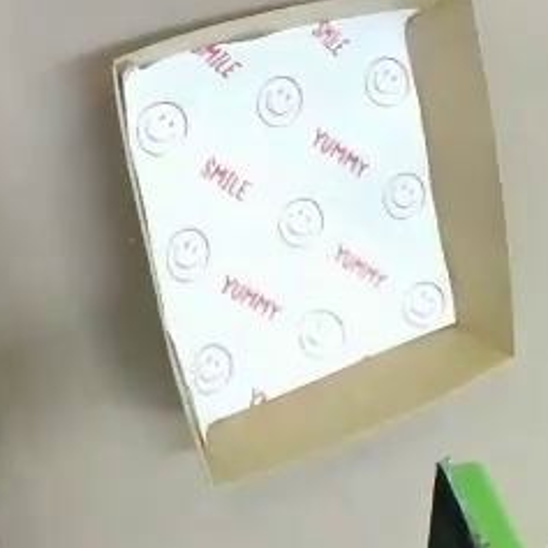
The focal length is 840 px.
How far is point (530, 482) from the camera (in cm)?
37.0
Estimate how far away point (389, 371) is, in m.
0.31
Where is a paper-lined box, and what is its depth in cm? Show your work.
Pixel: (310, 149)
Opposite edges: (283, 9), (371, 425)
Size in pixels = sqrt((371 - 283)^2 + (425 - 9)^2) = 425 px
Real size ≈ 15.0 cm
Distance from the camera = focal length * real size / size in pixels = 840 * 15.0 / 425 = 29.6 cm
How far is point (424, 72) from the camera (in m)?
0.30
